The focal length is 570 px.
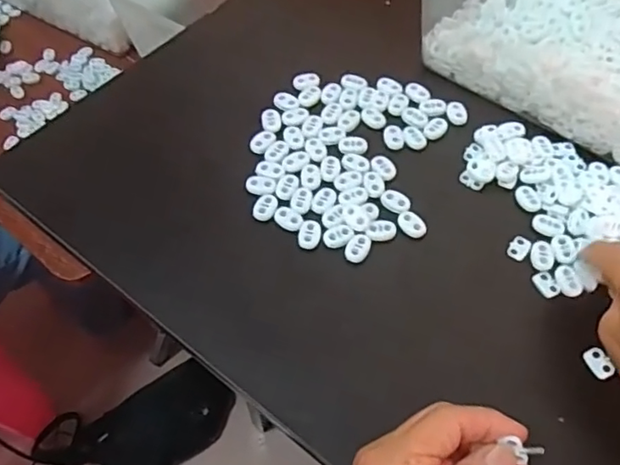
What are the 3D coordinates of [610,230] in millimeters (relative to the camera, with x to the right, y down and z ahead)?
(210, -1, 397)

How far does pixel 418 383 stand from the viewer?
0.36 meters

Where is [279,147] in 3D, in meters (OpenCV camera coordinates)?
(-0.023, -0.066, 0.451)

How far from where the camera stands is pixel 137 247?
56.3 cm

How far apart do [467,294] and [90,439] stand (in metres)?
0.87

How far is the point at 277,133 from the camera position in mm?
460

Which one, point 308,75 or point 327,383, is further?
point 308,75

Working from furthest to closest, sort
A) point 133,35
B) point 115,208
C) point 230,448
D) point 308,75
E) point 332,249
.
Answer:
point 230,448, point 133,35, point 115,208, point 308,75, point 332,249

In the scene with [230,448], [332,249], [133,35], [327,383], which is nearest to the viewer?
[327,383]

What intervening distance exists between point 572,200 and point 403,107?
0.15 metres

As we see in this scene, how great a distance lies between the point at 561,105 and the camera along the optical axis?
17.63 inches

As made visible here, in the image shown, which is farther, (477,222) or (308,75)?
(308,75)

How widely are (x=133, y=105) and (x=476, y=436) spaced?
41.9cm

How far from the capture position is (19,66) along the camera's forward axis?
82.3cm

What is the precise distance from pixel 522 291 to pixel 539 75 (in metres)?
0.17

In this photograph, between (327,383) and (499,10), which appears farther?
(499,10)

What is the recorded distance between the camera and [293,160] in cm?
44.3

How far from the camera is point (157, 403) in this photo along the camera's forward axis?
1.01 metres

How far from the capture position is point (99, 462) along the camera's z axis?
3.290ft

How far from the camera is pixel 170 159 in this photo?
571 mm

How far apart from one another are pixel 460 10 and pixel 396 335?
319 millimetres

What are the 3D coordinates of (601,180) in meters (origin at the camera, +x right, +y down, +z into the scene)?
(0.220, -0.039, 0.429)

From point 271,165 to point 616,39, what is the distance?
11.42 inches
